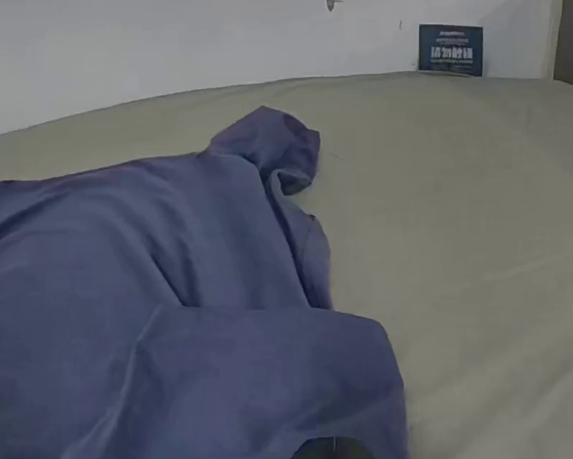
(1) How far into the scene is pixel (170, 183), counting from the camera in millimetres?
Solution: 384
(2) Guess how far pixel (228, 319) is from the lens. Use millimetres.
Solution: 241
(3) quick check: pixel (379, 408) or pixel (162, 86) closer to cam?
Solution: pixel (379, 408)
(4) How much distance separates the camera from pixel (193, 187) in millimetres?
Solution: 371
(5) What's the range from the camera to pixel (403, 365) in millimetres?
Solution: 240
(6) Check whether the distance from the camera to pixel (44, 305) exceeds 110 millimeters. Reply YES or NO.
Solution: YES
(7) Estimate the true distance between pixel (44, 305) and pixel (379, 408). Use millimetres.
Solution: 247
